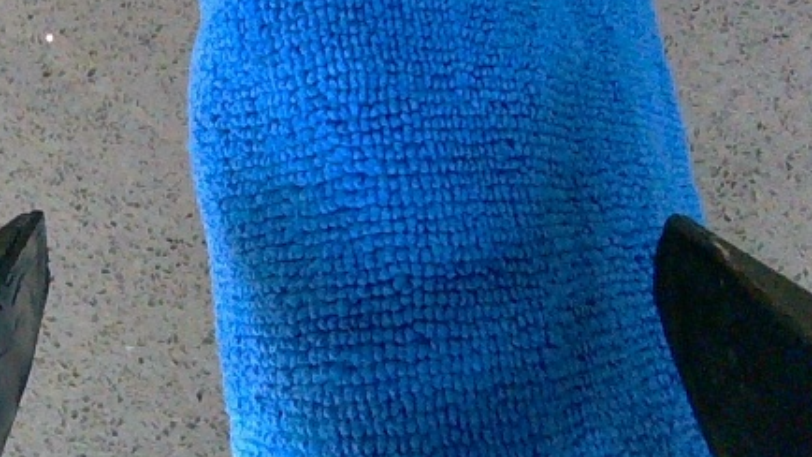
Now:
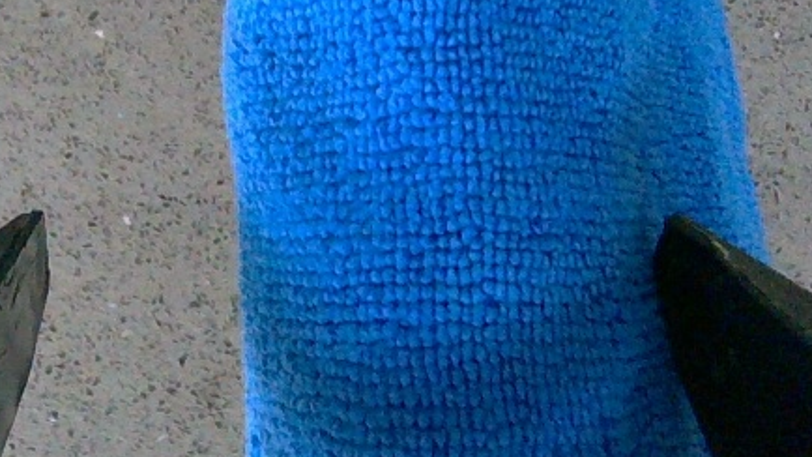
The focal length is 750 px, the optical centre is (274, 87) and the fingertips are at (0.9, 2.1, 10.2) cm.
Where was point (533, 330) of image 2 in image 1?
[462, 362]
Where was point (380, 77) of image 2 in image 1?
[316, 148]
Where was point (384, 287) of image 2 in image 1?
[329, 333]
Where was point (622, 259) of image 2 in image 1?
[550, 289]
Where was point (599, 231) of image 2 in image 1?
[523, 266]
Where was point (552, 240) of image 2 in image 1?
[477, 279]
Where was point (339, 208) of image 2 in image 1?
[289, 266]
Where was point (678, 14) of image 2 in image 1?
[606, 50]
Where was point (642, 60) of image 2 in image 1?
[569, 100]
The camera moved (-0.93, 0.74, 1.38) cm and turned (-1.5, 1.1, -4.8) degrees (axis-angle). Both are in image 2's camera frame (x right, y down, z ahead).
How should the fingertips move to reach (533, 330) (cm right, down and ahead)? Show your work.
Match in image 1: (462, 362)
Lens distortion: small
Without the rotation = (462, 362) rotated by (1.5, -1.1, 4.8) degrees = (423, 353)
Parallax in x = 423 − 533 = -110 px
Pixels from centre = 423 − 274 = 149 px
Depth = (focal length × move right − pixels from centre × move ahead) / parallax = (750 × (-0.93) − 149 × 1.38) / (-110) = (-697.5 − 205.62) / (-110) = -903.12 / (-110) = 8.2 cm
Right of the camera = (x − centre x) × depth / focal length = (533 − 274) × 8.2 / 750 = 2.8 cm
Down from the camera = (y − centre y) × depth / focal length = (330 − 87) × 8.2 / 750 = 2.7 cm
From the fingertips = (right, down, depth) − fingertips = (2.8, 2.7, 8.2) − (0.9, 2.1, 10.2) = (1.9, 0.6, -2.0) cm
Would the fingertips close on that exact spot? yes
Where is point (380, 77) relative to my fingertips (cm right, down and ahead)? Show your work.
Match in image 1: (316, 148)
Lens distortion: small
Without the rotation = (316, 148) rotated by (1.5, -1.1, 4.8) degrees = (297, 131)
Parallax in x = 297 − 380 = -83 px
Pixels from centre = 297 − 274 = 23 px
Depth = (focal length × move right − pixels from centre × move ahead) / parallax = (750 × (-0.93) − 23 × 1.38) / (-83) = (-697.5 − 31.74) / (-83) = -729.24 / (-83) = 8.8 cm
Right of the camera = (x − centre x) × depth / focal length = (380 − 274) × 8.8 / 750 = 1.2 cm
Down from the camera = (y − centre y) × depth / focal length = (77 − 87) × 8.8 / 750 = -0.1 cm
From the fingertips = (right, down, depth) − fingertips = (1.2, -0.1, 8.8) − (0.9, 2.1, 10.2) = (0.3, -2.2, -1.4) cm
Would the fingertips close on that exact spot? no
